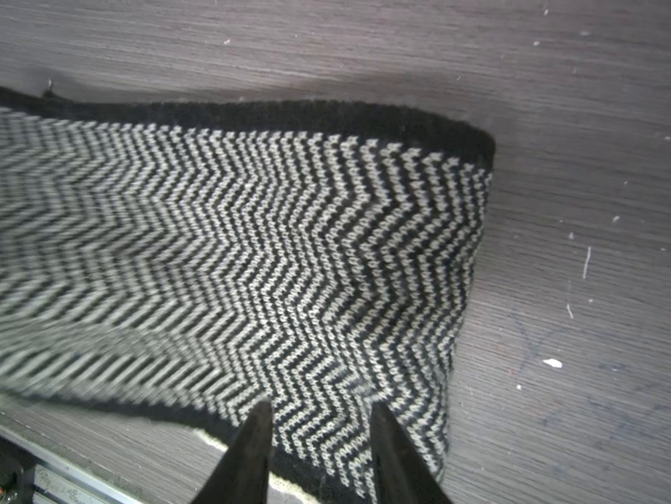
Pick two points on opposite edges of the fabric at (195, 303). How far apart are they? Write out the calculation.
Real span ≈ 20.8 cm
Opposite edges: (181, 423), (220, 104)
Apparent span = √((220 − 181)² + (423 − 104)²) = 321 px
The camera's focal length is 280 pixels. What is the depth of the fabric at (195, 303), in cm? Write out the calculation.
Depth = focal length × real span / apparent span = 280 × 20.8 / 321 = 18.1 cm
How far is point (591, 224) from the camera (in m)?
0.149
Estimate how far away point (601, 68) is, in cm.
14.1
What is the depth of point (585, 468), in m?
0.163
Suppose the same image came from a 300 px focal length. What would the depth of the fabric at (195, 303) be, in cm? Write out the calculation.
Depth = focal length × real span / apparent span = 300 × 20.8 / 321 = 19.4 cm
